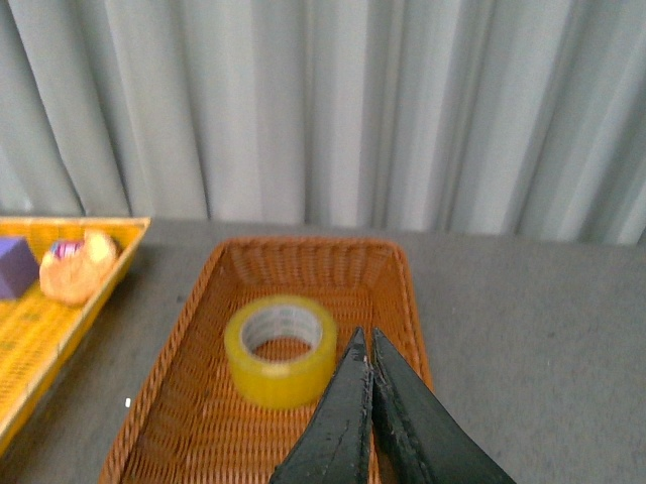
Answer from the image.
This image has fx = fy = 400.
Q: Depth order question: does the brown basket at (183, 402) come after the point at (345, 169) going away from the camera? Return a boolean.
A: false
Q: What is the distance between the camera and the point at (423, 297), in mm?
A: 546 mm
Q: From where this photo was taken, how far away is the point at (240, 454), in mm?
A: 346 mm
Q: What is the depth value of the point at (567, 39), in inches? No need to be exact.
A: 21 in
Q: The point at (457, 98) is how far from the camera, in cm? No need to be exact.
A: 60 cm
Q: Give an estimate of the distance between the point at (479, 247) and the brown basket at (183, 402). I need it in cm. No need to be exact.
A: 51 cm
